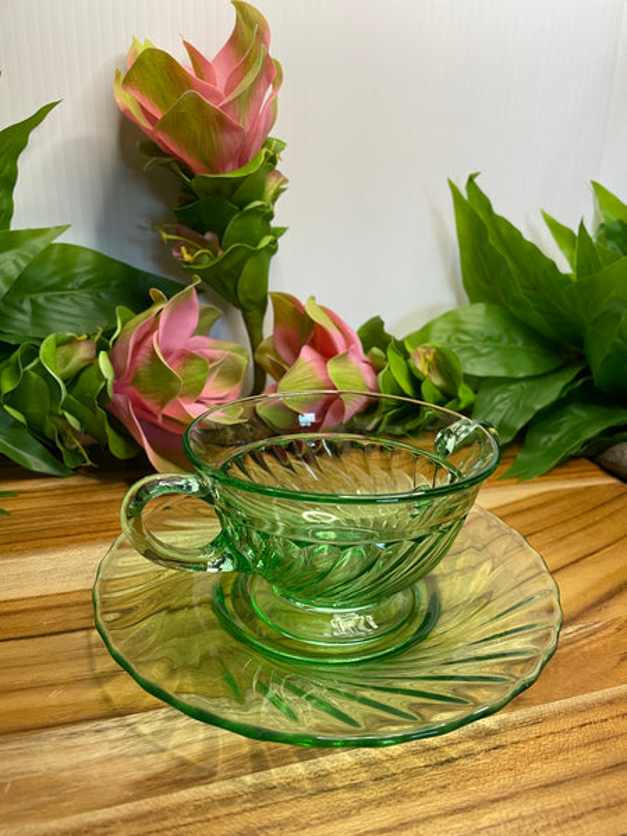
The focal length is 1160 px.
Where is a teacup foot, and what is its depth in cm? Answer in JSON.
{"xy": [322, 624], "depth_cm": 37.1}
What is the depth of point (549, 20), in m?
0.601
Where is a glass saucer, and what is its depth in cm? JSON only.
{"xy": [319, 694], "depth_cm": 32.9}
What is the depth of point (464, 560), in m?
0.407
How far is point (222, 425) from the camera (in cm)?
41.3
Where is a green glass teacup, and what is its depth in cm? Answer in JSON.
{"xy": [322, 514], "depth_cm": 34.9}
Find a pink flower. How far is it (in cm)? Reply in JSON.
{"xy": [172, 374], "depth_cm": 46.0}
